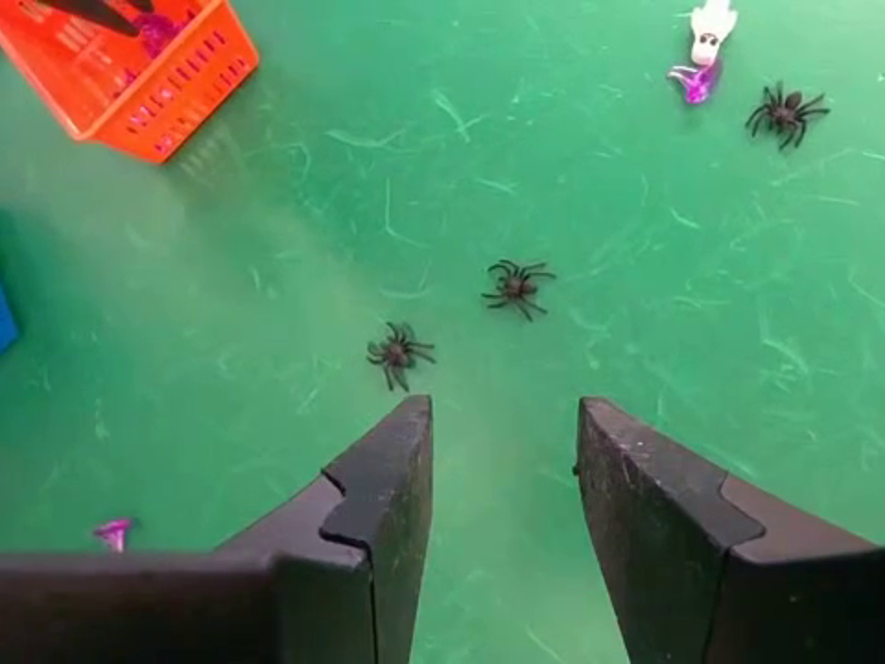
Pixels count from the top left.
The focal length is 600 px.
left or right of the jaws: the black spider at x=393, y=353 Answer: left
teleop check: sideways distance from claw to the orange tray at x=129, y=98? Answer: 18.4 cm to the left
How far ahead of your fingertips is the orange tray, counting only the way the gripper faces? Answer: 23.6 cm
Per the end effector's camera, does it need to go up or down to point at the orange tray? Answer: up
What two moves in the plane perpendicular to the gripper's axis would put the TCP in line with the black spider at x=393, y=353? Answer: 4.4 cm to the left / 5.9 cm down
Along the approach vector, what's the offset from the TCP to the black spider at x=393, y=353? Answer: 17.4 cm
